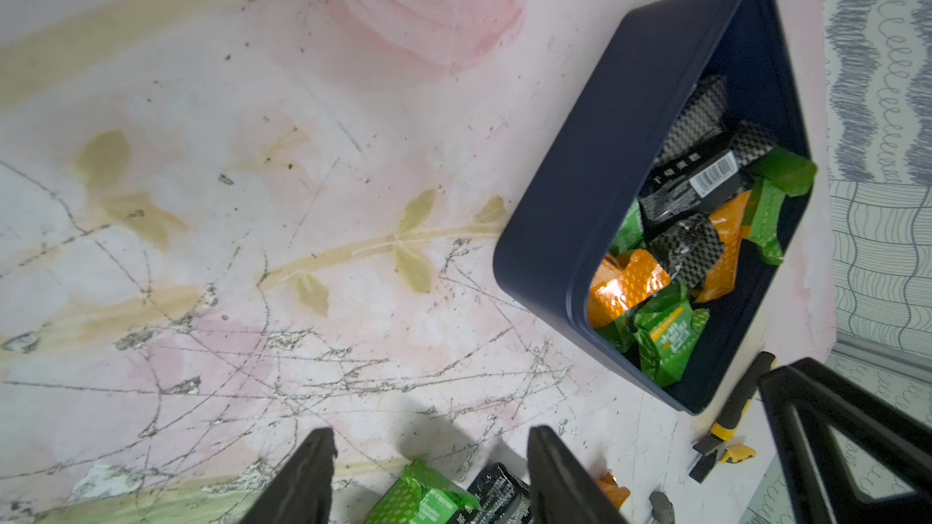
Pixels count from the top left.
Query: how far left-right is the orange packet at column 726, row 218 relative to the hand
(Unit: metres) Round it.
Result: 0.19 metres right
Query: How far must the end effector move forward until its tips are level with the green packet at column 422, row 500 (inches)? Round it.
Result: 2 inches
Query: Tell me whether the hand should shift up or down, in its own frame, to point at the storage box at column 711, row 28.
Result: up
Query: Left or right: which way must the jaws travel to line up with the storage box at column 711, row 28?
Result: right
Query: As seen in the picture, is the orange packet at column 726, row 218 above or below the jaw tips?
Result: above
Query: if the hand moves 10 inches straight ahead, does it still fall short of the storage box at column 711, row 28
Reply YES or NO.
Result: NO
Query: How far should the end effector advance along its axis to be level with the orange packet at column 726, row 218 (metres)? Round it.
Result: 0.15 metres
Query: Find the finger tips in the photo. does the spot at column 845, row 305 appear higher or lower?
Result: higher
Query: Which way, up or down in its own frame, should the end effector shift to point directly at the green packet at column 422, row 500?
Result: down
